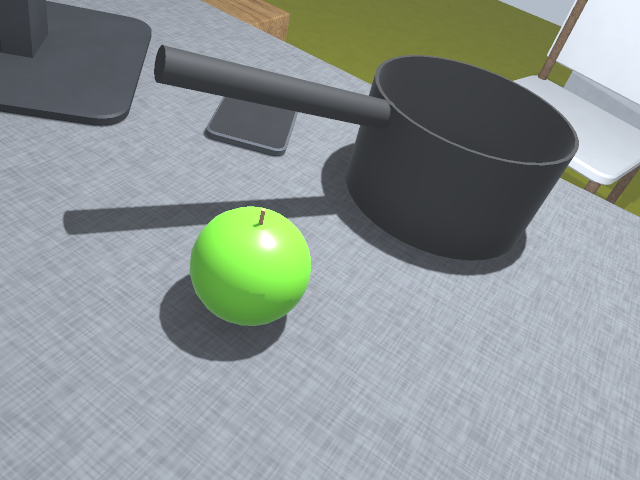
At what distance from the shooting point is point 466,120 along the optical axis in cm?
54.5

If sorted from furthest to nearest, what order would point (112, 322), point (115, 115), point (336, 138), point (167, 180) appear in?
point (336, 138)
point (115, 115)
point (167, 180)
point (112, 322)

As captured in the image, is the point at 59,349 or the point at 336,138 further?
the point at 336,138

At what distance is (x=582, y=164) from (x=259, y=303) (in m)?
1.288

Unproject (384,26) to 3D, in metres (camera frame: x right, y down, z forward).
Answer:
(0.369, -1.221, 3.223)

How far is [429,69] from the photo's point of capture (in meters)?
0.514

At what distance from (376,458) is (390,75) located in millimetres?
324

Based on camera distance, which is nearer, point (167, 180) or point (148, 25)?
point (167, 180)

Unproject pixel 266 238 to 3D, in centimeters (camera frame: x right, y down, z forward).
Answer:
(-3.0, -0.1, 31.3)

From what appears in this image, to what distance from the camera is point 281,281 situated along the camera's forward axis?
31.1 centimetres

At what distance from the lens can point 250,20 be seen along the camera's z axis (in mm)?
1517

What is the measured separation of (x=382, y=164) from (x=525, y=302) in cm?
15.2

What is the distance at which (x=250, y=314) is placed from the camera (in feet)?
1.035

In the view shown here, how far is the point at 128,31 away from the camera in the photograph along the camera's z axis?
59.3cm

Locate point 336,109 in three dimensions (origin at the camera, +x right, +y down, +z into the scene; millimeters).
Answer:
(11, -90, 388)

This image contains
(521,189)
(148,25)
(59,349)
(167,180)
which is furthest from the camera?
(148,25)

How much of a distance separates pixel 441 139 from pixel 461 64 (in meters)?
0.162

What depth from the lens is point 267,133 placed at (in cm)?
50.9

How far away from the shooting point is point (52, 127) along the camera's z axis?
0.452 meters

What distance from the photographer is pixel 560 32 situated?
1.700 meters

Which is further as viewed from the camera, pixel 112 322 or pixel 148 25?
pixel 148 25

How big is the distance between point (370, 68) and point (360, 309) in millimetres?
2494

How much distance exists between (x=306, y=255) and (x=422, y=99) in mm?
270
